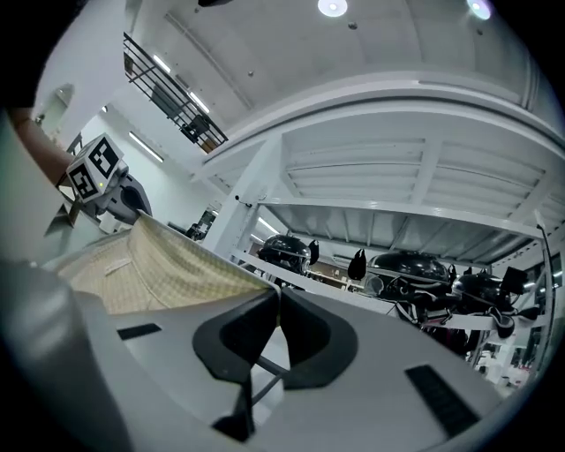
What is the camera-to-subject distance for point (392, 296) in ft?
1.270

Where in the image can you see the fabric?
(151, 265)

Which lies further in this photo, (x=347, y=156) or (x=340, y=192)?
(x=340, y=192)

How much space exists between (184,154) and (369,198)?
3.996 m

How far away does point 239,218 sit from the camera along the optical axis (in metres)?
0.970

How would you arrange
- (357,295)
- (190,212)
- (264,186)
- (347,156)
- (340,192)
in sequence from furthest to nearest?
(190,212), (340,192), (347,156), (264,186), (357,295)

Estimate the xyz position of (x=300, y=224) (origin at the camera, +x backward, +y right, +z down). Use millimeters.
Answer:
(-1203, 163, 13)

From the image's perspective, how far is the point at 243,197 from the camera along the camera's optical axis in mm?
974

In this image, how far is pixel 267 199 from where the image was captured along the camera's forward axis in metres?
0.973

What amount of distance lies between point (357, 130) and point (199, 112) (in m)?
3.961

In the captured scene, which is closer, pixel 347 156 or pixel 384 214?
pixel 384 214

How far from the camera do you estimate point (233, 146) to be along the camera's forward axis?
6.725ft

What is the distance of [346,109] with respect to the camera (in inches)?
36.07

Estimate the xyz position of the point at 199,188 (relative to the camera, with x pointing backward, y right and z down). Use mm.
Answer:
(-3910, -2746, -1146)

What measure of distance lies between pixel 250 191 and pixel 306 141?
79.5 centimetres

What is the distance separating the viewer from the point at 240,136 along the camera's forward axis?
1795 millimetres

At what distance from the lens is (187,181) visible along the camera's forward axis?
140.93 inches

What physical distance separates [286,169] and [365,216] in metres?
1.716
